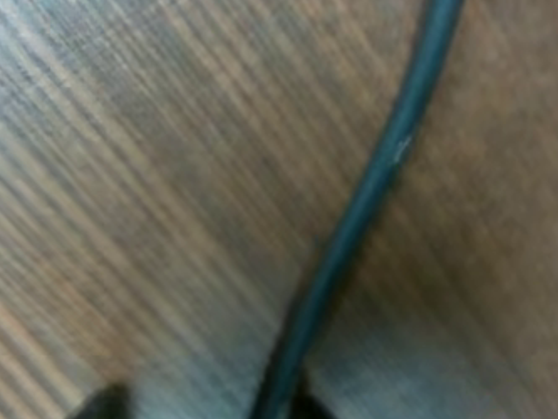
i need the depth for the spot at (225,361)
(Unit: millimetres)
93
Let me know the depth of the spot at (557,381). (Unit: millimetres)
102
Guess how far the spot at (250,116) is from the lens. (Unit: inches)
3.2
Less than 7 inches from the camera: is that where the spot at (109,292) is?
Yes.
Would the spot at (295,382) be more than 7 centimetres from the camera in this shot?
Yes.
